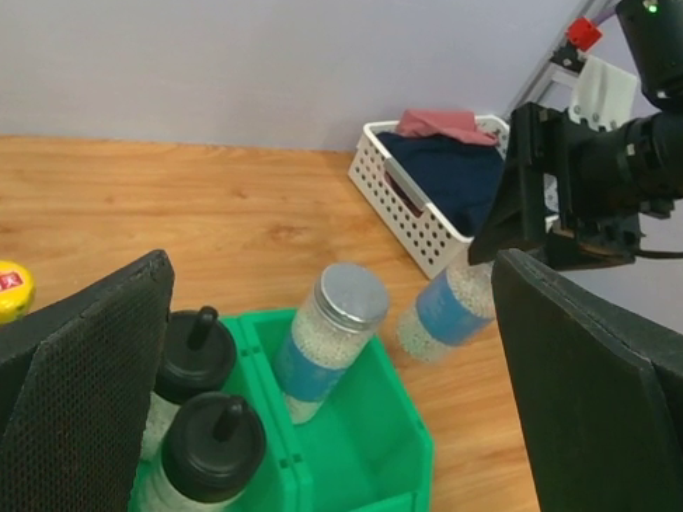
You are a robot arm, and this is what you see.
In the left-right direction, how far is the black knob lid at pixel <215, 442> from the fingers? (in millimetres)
Close to 75 millimetres left.
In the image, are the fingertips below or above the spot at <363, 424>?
The fingertips appear above the spot at <363, 424> in the image.
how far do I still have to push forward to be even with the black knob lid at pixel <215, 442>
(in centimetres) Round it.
Approximately 3 centimetres.
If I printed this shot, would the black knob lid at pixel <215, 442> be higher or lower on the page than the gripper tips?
In the shot, the black knob lid at pixel <215, 442> appears lower than the gripper tips.
